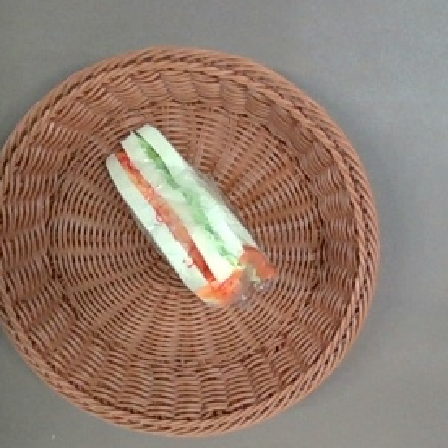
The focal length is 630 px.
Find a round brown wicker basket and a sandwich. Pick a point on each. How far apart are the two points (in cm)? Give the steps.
Round brown wicker basket: pixel (49, 343), depth ≈ 49.3 cm
Sandwich: pixel (184, 215), depth ≈ 41.3 cm
Gap in the image plane ≈ 14.9 cm
Depth gap = 49.3 − 41.3 = 8.0 cm
Straight-line distance = √(gap in the image plane² + depth gap²) = √(14.9² + 8.0²) = 16.9 cm
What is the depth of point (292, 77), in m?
0.49
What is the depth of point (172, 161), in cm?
43.8
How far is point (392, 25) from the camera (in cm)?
47.9
